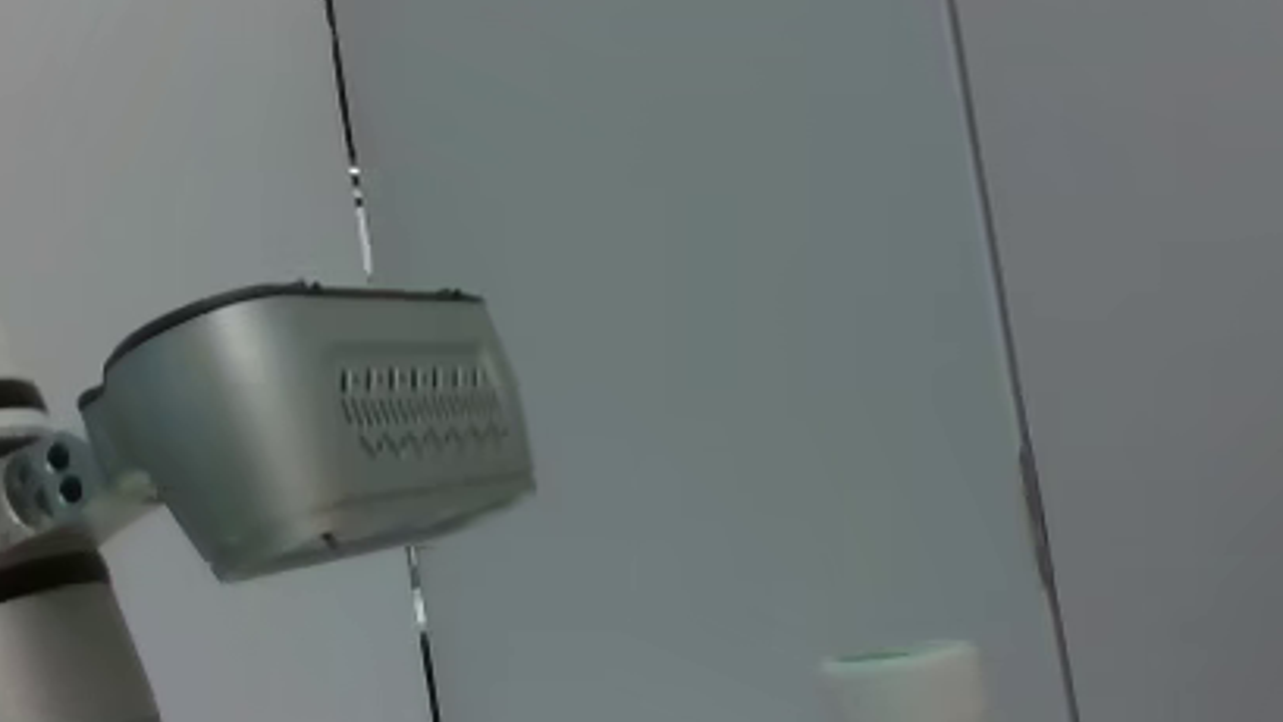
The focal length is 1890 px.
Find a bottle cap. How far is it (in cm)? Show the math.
Position in the image: (901, 698)
Edge pixels: (833, 710), (983, 690)
Apparent size = √((983 − 833)² + (710 − 690)²) = 151 px
Actual size ≈ 2.9 cm
Depth = focal length × actual size / apparent size = 1890 × 2.9 / 151 = 36.3 cm
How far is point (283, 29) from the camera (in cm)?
95.5
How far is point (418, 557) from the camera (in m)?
0.952
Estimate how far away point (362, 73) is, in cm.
95.4
